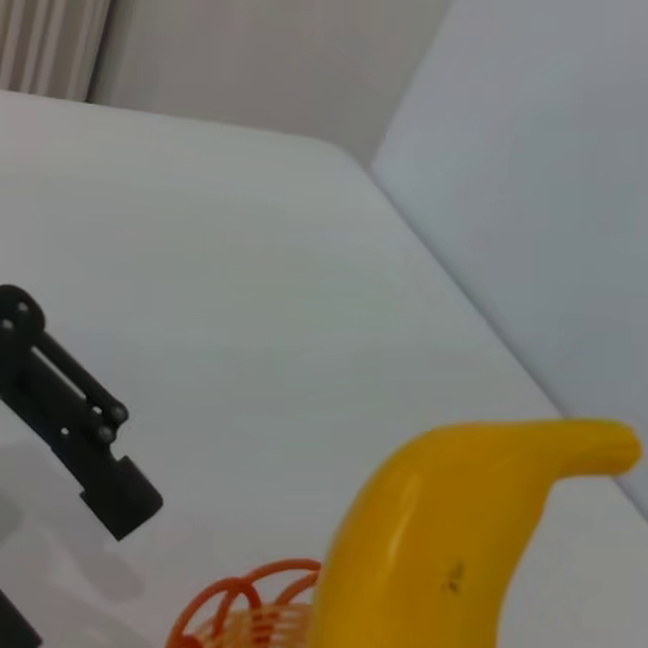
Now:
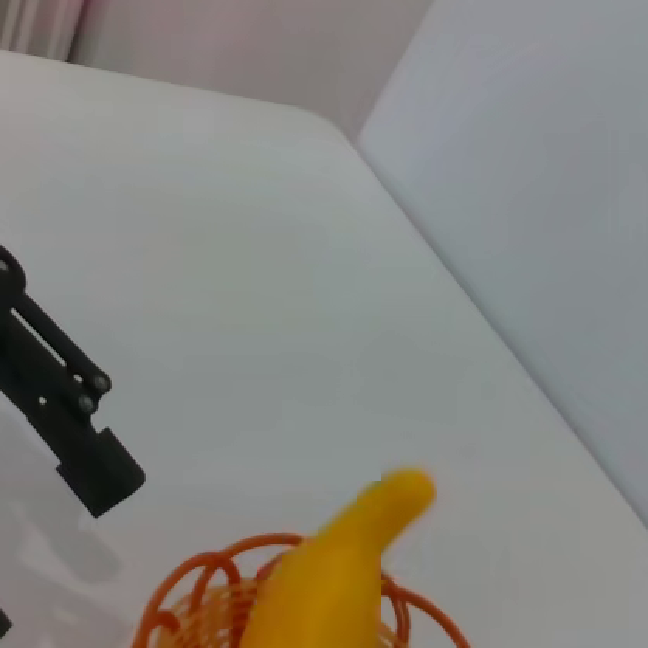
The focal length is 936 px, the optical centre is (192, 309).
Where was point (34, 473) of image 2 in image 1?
[60, 499]
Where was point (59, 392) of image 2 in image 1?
[80, 424]
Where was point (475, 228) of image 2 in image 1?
[484, 249]
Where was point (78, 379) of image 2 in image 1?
[97, 410]
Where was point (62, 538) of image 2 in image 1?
[89, 560]
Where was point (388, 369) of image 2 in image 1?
[401, 390]
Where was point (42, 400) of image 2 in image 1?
[65, 431]
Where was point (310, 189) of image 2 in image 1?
[322, 217]
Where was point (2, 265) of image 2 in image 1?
[22, 307]
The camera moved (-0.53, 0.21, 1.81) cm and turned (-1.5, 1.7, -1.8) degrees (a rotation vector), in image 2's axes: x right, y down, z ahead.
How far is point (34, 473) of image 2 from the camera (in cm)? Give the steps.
Same point in image 1: (60, 499)
Lens distortion: small
Without the rotation = (60, 499) rotated by (1.5, -1.7, 1.8) degrees = (27, 470)
Parallax in x = 27 − 34 = -7 px, too small to triangulate
Depth by eye ≈ 31.8 cm
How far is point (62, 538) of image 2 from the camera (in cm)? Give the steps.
Same point in image 1: (89, 560)
Lens distortion: small
Without the rotation = (89, 560) rotated by (1.5, -1.7, 1.8) degrees = (54, 531)
Parallax in x = 54 − 62 = -8 px, too small to triangulate
Depth by eye ≈ 30.2 cm
